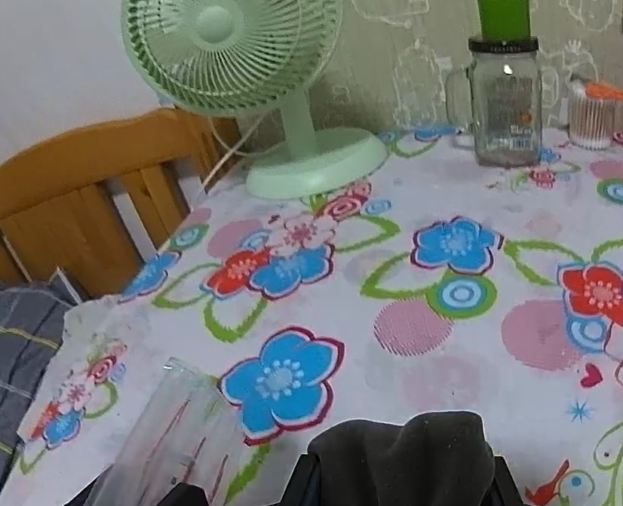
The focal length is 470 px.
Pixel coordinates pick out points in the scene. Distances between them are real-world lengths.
[request] Any idea how far pixel (599, 401) is from pixel (256, 465)? Roughly is fine.
[reply] The distance of pixel (599, 401) from pixel (256, 465) is about 20 cm.
[request] Range to pixel (256, 465)? Roughly is fine.
[reply] Pixel (256, 465) has a depth from the camera of 24 cm.
[request] From where this photo was taken, how far away is pixel (100, 111)? Roughly is fine.
[reply] Relative to the camera, pixel (100, 111) sits at a depth of 73 cm.
